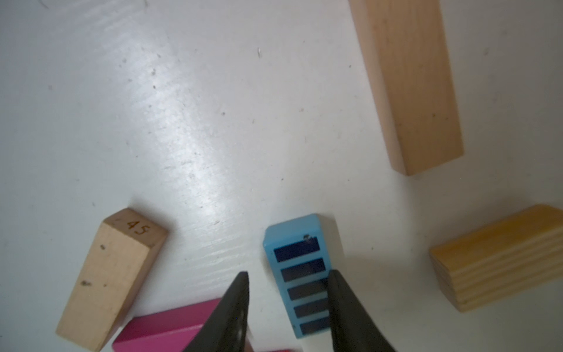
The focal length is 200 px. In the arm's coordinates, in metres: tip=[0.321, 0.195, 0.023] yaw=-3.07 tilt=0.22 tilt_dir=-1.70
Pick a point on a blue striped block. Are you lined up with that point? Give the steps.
Blue striped block: pixel (300, 274)
Spot straight below the gripper: (285, 284)
Error right in the image ≈ 0.007 m
Error up in the image ≈ 0.005 m
Image right, in the arm's axes = (cos(yaw), sin(yaw)) = (cos(-3.07), sin(-3.07)) = (-0.997, -0.072)
Image up, in the arm's axes = (-sin(yaw), cos(yaw)) = (0.072, -0.997)
Move = error right · image right + error up · image up = 0.007 · (-0.997, -0.072) + 0.005 · (0.072, -0.997) = (-0.007, -0.005) m
Target = tip + move = (0.321, 0.195) + (-0.007, -0.005) = (0.314, 0.190) m
Distance to move = √((-0.007)² + (-0.005)²) = 0.009 m
Lined up (within 0.02 m)? 0.009 < 0.02, so yes
